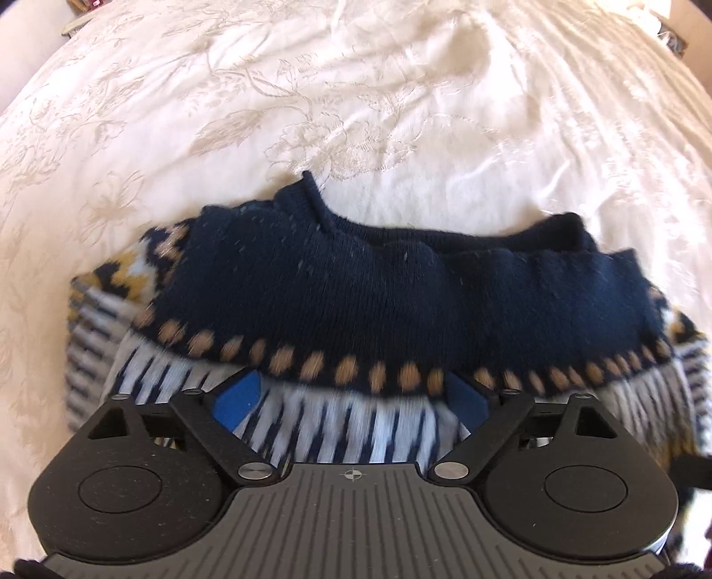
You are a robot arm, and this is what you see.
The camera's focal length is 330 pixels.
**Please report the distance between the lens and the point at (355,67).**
23.5 centimeters.

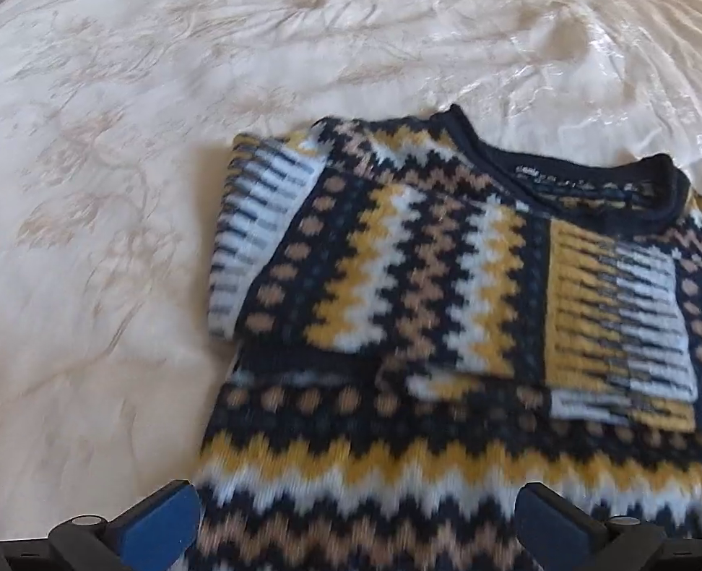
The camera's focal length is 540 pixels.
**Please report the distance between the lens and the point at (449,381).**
24.0 centimeters.

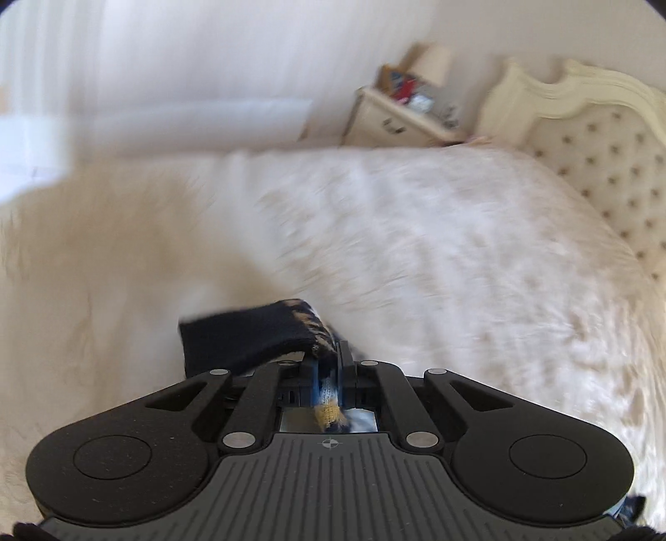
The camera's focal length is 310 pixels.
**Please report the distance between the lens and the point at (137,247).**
21.6 centimeters.

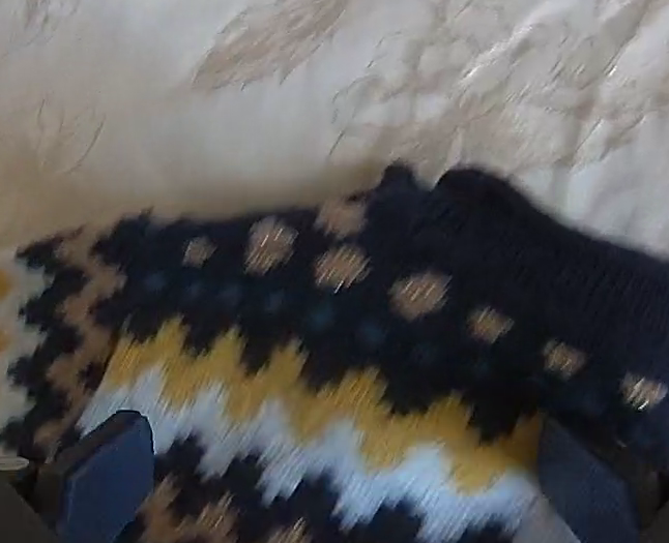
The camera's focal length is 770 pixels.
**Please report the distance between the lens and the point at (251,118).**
24.7 centimeters.

